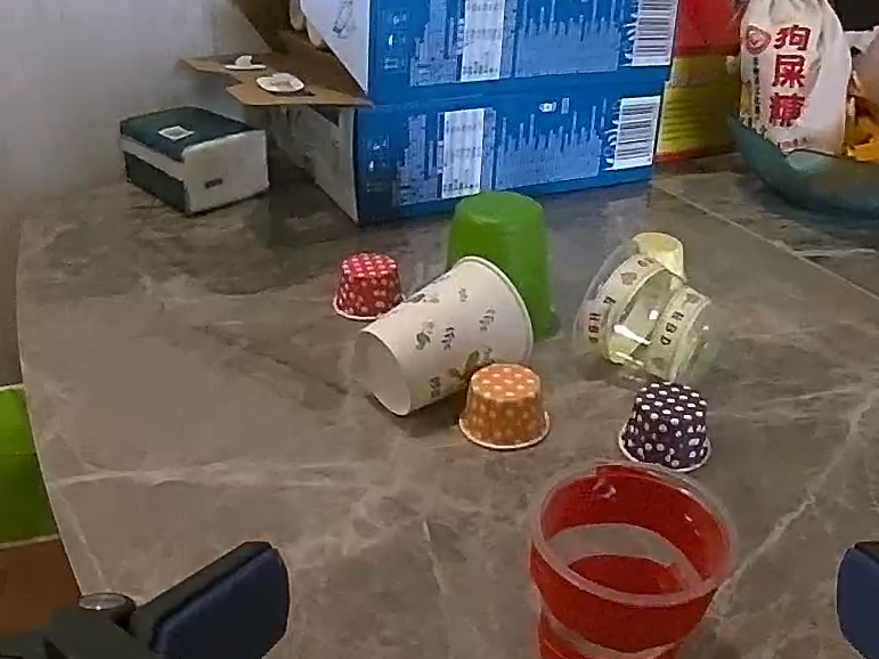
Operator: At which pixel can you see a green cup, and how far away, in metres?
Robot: [505, 252], 0.504 m
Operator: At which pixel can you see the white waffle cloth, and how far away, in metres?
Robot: I don't see the white waffle cloth anywhere in the frame.
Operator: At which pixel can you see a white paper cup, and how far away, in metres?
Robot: [442, 346], 0.440 m
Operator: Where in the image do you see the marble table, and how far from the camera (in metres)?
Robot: [847, 460], 0.453 m
